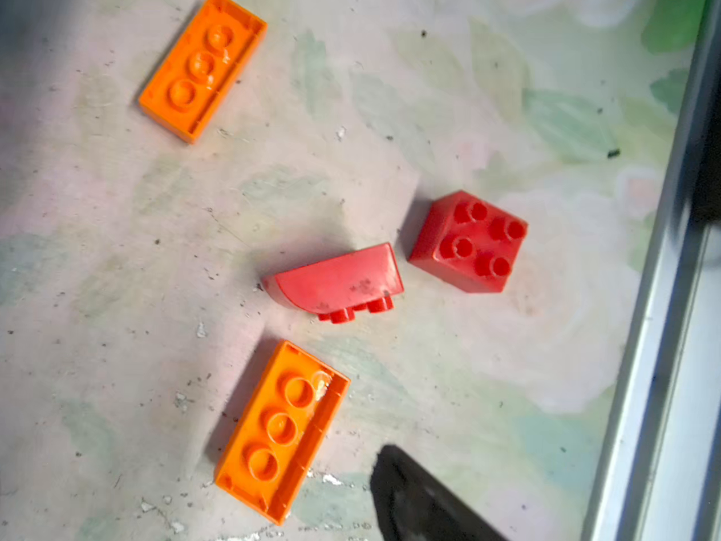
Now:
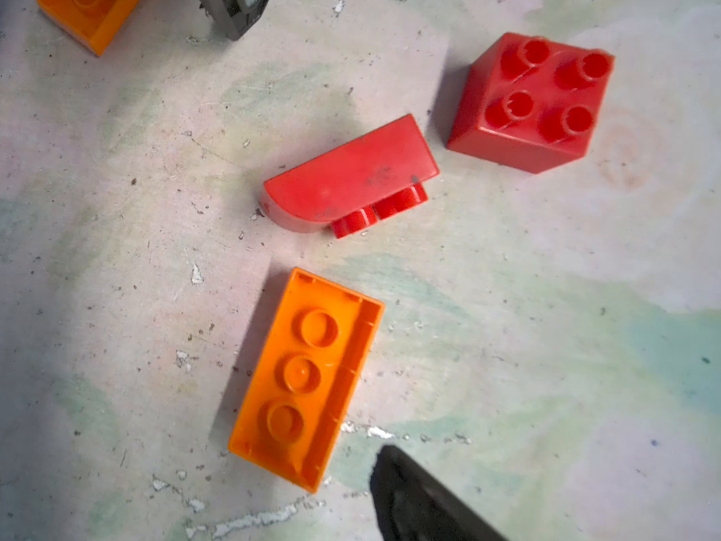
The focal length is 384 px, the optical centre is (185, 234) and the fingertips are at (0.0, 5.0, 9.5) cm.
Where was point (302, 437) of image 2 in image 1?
[273, 477]
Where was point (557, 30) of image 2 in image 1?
[493, 188]
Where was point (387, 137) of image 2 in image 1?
[370, 257]
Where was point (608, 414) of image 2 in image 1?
[496, 482]
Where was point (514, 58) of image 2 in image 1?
[463, 211]
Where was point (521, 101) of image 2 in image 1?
[464, 246]
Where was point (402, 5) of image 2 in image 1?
[388, 143]
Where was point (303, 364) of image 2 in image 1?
[282, 418]
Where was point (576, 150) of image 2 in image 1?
[496, 287]
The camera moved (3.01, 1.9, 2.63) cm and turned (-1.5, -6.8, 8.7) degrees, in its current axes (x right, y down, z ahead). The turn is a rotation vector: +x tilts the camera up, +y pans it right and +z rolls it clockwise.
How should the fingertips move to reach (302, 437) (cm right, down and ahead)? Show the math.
In image 1: (273, 477)
Lens distortion: small
Without the rotation = (273, 477) rotated by (1.5, 6.8, -8.7) degrees = (357, 453)
Parallax in x = 357 - 302 = 55 px
Pixels from centre = 357 - 185 = 172 px
Depth = (focal length * move right - pixels from centre * move ahead) / parallax = (384 * 3.01 - 172 * 2.63) / 55 = (1155.84 - 452.36) / 55 = 703.48 / 55 = 12.8 cm
Right of the camera: about 3.9 cm
Down from the camera: about 6.4 cm
Offset = (right, down, depth) - fingertips = (3.9, 6.4, 12.8) - (0.0, 5.0, 9.5) = (3.9, 1.4, 3.3) cm
Between the fingers? no
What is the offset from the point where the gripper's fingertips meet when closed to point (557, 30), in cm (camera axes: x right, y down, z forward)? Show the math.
In image 1: (493, 188)
Lens distortion: small, but non-square pixels can throw off triangulation
Depth: about 13.7 cm
Right of the camera: about 13.3 cm
Down from the camera: about -6.9 cm
Offset = (right, down, depth) - fingertips = (13.3, -6.9, 13.7) - (0.0, 5.0, 9.5) = (13.3, -11.9, 4.2) cm
Between the fingers? no
